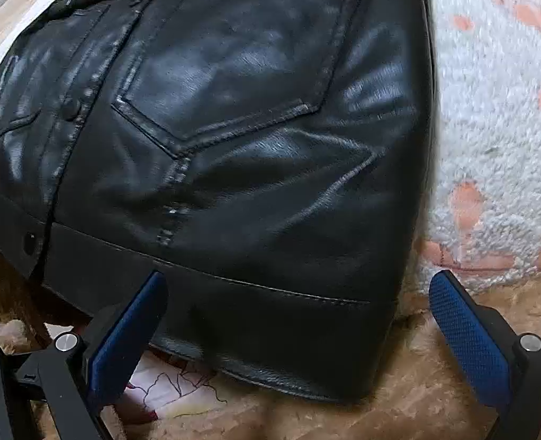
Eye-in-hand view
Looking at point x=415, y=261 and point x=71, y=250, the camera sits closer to point x=415, y=261.
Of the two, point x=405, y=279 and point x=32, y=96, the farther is point x=32, y=96.
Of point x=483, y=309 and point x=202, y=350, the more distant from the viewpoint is point x=202, y=350.
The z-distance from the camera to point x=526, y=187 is 11 cm.
